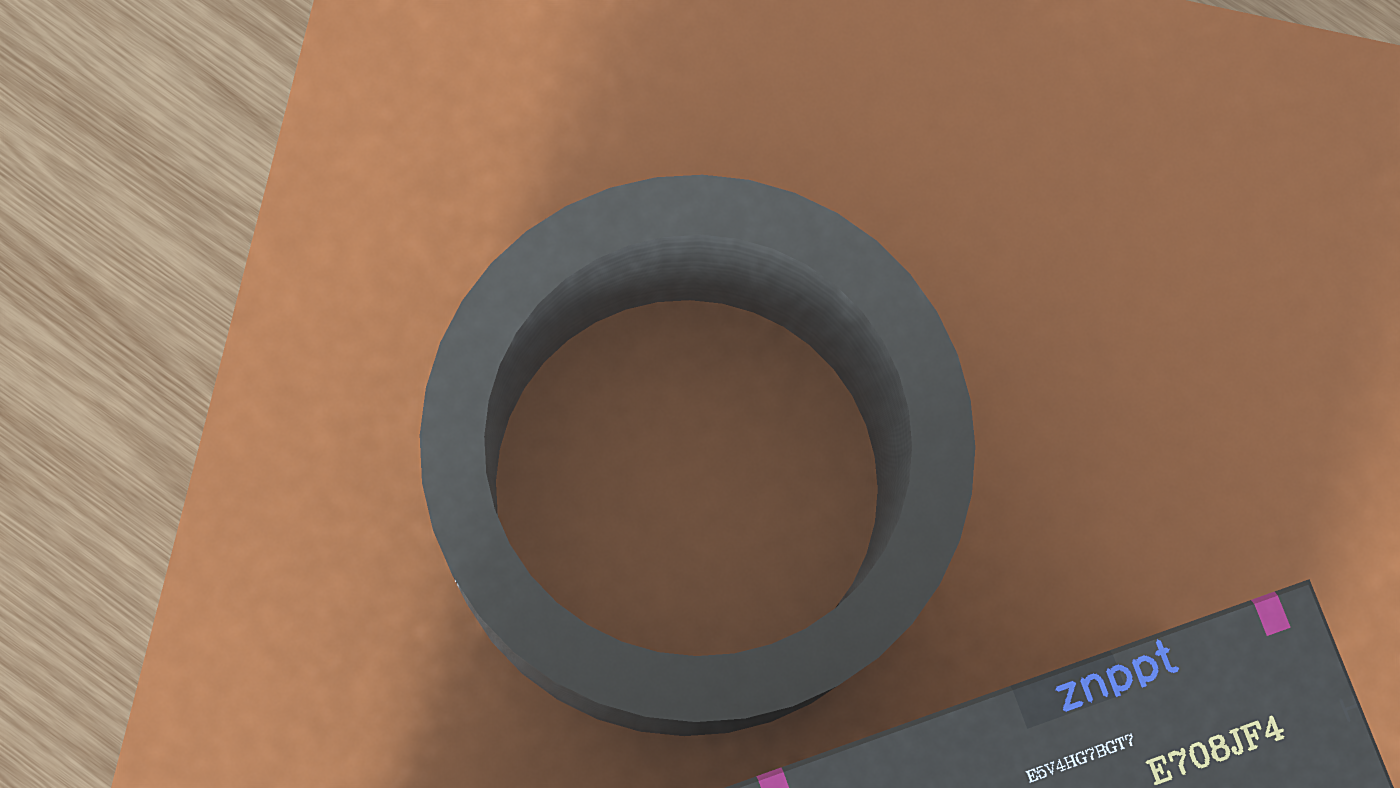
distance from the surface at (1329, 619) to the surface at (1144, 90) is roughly twelve centimetres
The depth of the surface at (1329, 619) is forty-three centimetres.
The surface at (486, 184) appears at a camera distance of forty-four centimetres.
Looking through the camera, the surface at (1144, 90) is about forty-six centimetres away.
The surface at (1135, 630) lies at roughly forty-three centimetres from the camera.
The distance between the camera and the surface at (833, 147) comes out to forty-five centimetres.
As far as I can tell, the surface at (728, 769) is forty-two centimetres from the camera.
